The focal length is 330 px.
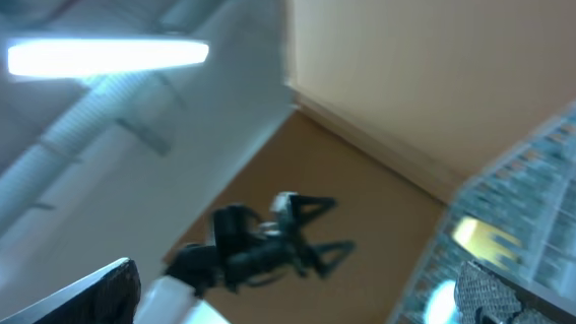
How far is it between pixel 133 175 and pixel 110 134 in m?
0.369

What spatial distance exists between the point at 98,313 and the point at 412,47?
0.810 metres

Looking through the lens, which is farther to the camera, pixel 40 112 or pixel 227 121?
pixel 227 121

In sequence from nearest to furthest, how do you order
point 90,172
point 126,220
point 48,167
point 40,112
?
point 40,112, point 48,167, point 90,172, point 126,220

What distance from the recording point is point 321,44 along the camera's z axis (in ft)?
3.035

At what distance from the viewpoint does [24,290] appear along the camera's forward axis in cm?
236.6

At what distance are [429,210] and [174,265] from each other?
859 mm

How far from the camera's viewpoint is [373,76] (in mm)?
909

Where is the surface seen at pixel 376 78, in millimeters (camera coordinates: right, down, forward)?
(249, -234, 911)

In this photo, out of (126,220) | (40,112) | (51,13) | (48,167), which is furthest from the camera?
(126,220)

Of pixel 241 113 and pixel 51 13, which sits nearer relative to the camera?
pixel 51 13

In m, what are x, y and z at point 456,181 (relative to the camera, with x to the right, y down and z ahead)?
(0.543, 0.062, 1.042)

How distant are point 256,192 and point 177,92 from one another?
175.6 cm

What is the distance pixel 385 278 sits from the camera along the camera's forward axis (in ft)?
3.221

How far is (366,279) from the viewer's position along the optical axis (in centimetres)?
98.3

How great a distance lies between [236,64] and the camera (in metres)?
2.801

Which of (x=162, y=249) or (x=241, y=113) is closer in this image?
(x=162, y=249)

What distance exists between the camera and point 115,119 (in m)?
2.335

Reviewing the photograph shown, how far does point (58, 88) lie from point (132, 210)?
40.83 inches

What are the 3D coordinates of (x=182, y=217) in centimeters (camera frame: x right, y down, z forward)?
(-87.7, 46.5, 278.4)

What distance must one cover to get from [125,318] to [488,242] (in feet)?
2.126

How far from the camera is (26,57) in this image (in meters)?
1.272

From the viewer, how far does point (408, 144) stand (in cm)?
107.5
